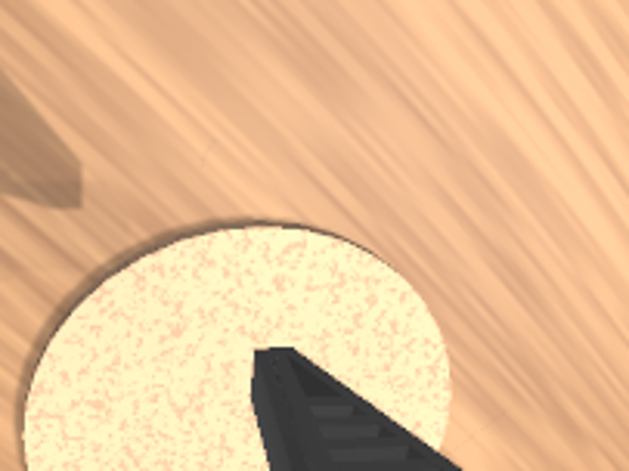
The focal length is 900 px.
**what's the gap in depth from pixel column 69, row 91 to pixel column 590, row 299**
Roughly 4.8cm farther from the camera.

**Report the point-to-point distance between the coaster at column 178, row 395 and pixel column 227, row 221.**
It comes to 3.8cm.

**Compute the depth of the coaster at column 178, row 395 in camera coordinates.**
Maybe 18.4cm.

**Checking: how far is pixel column 401, row 283 from my camera right now?**
It's 18.8cm away.

**Tell me the distance between the camera and pixel column 227, row 221.**
17.7cm, roughly.

**Give the depth of pixel column 88, row 308 relative to the camera.**
Close to 17.2cm.

**how far away is pixel column 469, row 295 from the camera in this shot**
It's 19.8cm away.

**Depth estimate for pixel column 385, row 376, please.**
19.5cm.

